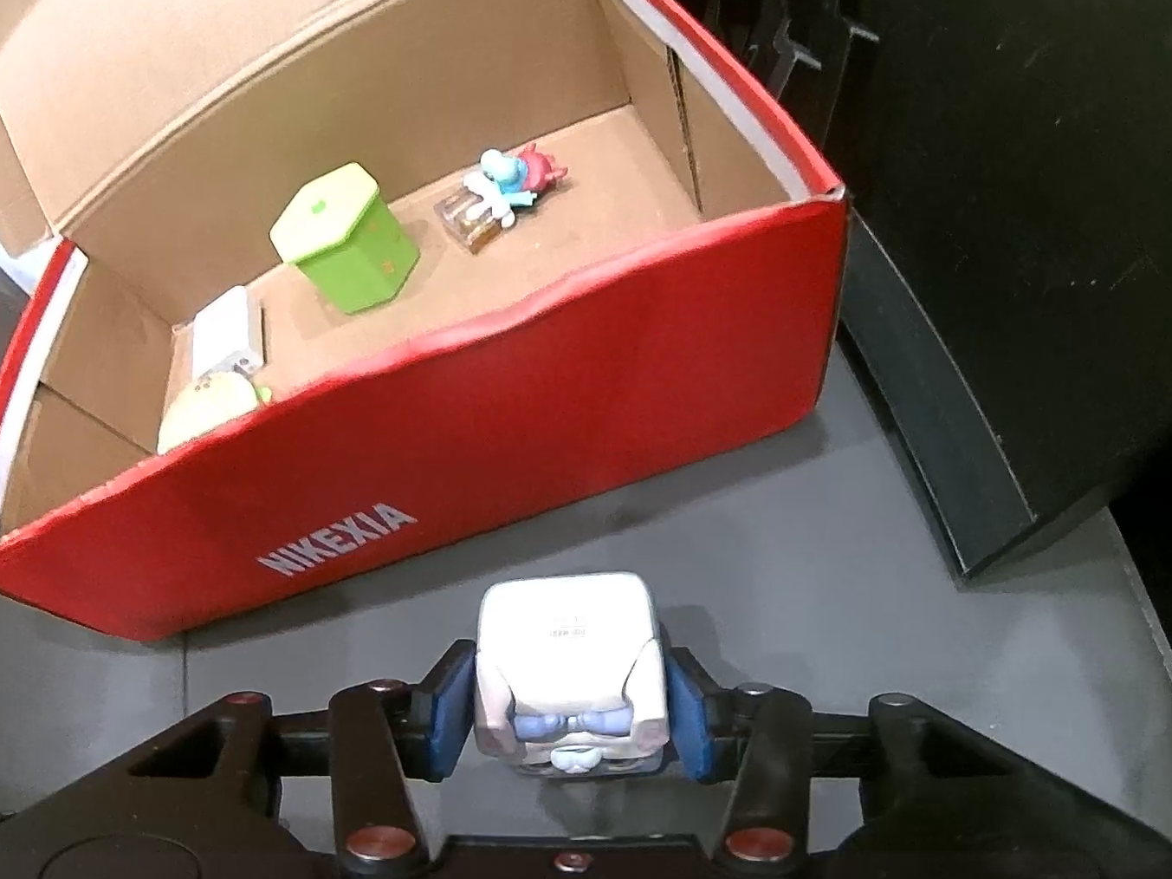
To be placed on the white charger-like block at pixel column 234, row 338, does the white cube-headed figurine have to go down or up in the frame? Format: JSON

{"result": "up"}

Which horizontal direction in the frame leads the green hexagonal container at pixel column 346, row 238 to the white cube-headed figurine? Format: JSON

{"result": "right"}

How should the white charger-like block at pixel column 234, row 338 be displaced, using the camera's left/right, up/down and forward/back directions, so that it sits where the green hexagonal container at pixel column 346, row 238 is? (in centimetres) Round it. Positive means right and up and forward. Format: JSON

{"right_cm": 7, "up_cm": 3, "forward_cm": -4}

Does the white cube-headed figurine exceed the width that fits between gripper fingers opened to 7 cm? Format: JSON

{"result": false}

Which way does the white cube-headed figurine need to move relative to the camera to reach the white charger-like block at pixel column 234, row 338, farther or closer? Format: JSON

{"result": "farther"}

